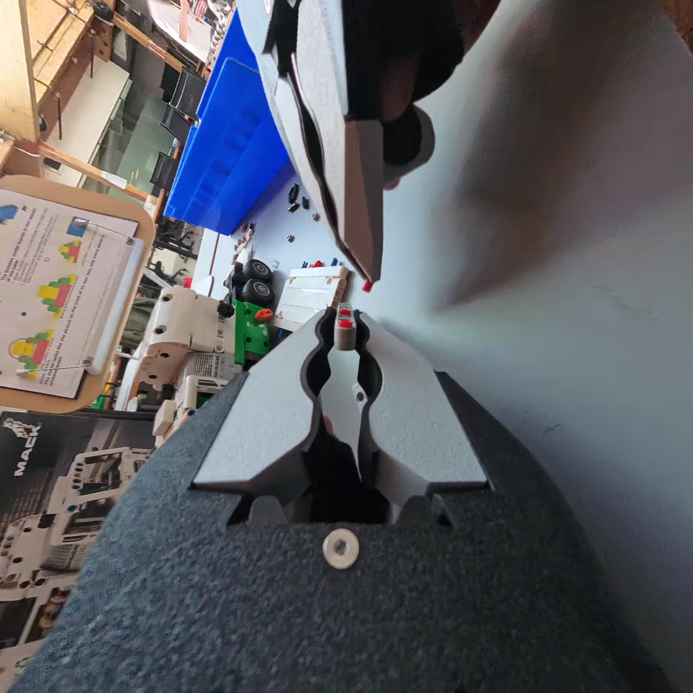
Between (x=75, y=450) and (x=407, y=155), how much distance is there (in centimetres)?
47.5

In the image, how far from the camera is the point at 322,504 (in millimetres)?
142

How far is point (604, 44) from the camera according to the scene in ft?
0.387

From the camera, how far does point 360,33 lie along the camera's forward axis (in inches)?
3.63

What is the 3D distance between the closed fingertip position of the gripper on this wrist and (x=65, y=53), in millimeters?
8183

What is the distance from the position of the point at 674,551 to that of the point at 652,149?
12.2 centimetres

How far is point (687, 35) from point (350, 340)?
156mm

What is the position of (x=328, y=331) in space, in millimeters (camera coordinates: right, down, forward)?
(-8, -6, 123)

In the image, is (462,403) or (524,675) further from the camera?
(462,403)

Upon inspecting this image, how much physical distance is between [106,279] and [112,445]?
246 millimetres

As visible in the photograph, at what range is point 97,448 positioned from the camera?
369 millimetres

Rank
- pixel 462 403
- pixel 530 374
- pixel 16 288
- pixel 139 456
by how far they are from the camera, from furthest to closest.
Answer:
pixel 16 288
pixel 139 456
pixel 530 374
pixel 462 403

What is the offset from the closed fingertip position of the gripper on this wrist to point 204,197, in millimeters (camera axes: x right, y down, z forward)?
(-215, -211, 289)

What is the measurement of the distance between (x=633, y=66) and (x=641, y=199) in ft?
0.188

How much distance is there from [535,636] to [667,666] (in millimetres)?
69

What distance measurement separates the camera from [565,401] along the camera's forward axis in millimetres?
98

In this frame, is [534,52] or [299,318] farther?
[299,318]

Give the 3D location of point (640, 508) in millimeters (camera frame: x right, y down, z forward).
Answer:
(81, 44, 80)

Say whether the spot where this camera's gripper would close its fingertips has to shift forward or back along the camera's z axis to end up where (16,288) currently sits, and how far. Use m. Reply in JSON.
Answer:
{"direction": "forward", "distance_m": 0.270}

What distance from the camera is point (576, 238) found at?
10.8 centimetres

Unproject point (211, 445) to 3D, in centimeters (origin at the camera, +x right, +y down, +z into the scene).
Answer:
(-3.3, 2.4, 7.2)

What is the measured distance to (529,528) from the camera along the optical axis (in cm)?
5.6

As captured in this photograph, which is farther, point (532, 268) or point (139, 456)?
point (139, 456)

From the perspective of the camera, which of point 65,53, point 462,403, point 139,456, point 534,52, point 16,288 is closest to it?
point 462,403

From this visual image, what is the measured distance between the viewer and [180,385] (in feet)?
0.682

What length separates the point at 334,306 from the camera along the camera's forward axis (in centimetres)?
21.1

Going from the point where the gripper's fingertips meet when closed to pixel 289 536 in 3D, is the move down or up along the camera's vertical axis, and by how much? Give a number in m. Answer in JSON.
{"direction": "down", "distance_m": 0.048}
